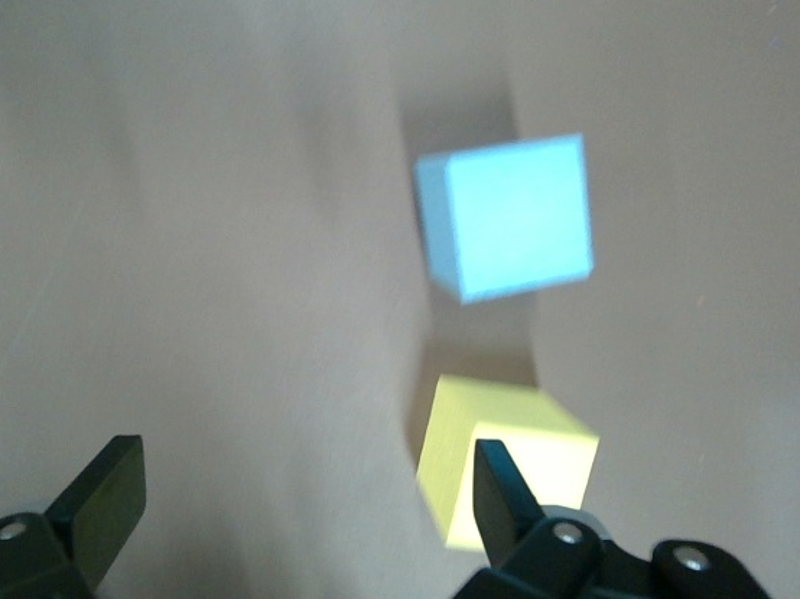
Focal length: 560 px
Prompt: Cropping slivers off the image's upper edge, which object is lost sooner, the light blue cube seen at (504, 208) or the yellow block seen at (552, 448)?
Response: The light blue cube

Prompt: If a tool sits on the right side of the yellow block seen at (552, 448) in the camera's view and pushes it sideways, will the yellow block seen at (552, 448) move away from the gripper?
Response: No

